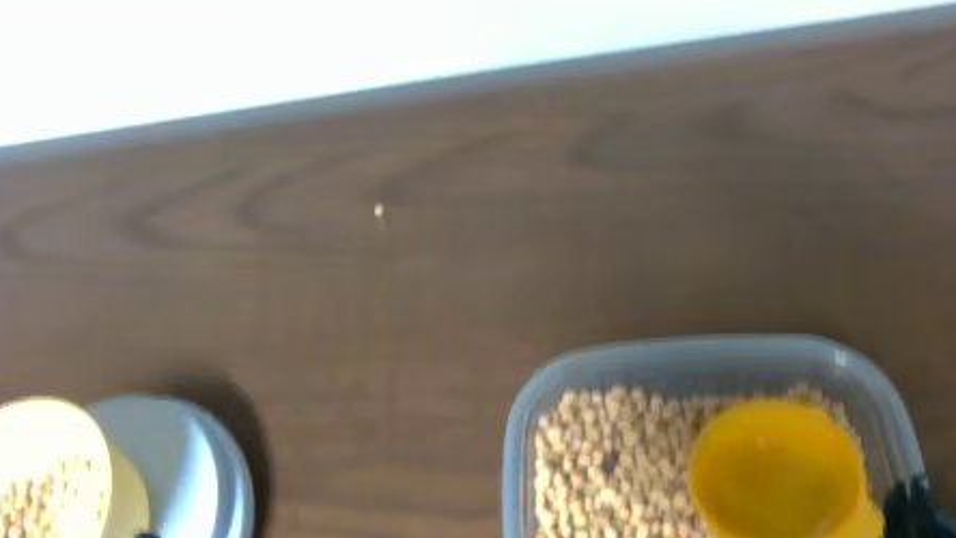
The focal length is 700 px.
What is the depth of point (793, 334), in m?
0.37
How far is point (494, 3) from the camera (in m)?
0.47
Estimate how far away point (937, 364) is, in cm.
35.0
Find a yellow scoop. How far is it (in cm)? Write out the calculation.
Pixel: (778, 474)
Edge pixels: (689, 487), (864, 478)
Apparent size = √((864 - 689)² + (487 - 478)²) = 175 px
Physical size ≈ 6.5 cm
Depth = focal length · physical size / apparent size = 700 · 6.5 / 175 = 26.0 cm
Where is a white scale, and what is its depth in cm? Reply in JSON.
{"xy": [171, 437], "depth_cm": 36.5}
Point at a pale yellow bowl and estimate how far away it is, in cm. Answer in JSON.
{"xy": [35, 431], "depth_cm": 34.8}
